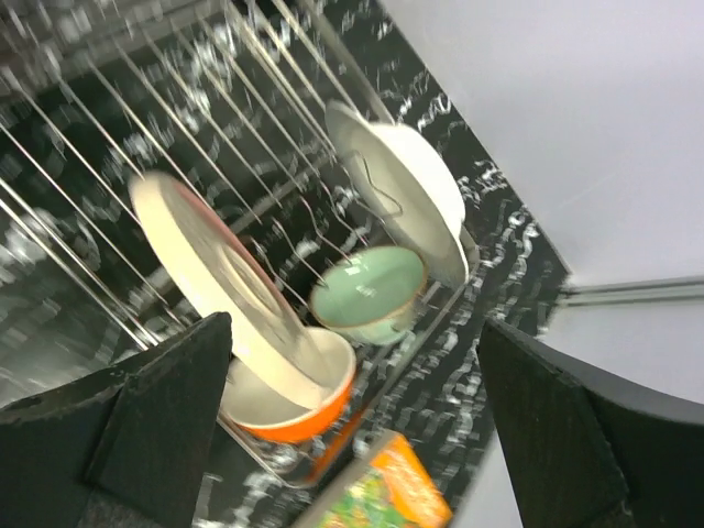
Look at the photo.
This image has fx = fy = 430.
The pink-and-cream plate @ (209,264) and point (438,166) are 7.4 in apart.
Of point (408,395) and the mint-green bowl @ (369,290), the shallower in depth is the mint-green bowl @ (369,290).
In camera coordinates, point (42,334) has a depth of 13.8 in.
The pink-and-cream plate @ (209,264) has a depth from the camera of 9.9 in.
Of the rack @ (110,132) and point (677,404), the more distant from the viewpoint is the rack @ (110,132).
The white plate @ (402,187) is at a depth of 16.8 in.
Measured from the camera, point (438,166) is 13.2 in away.
